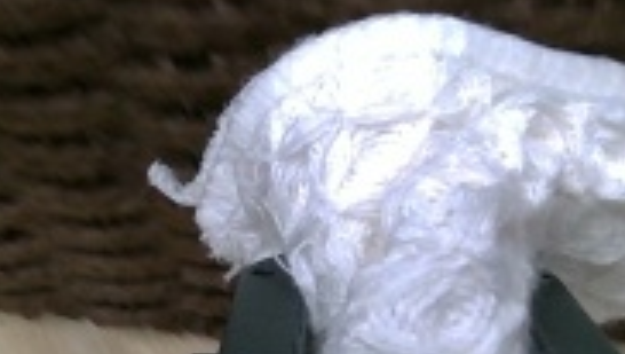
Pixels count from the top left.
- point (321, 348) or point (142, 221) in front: Point (321, 348).
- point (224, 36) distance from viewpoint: 96 mm.
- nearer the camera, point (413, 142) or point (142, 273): Point (413, 142).
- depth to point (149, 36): 105 mm.
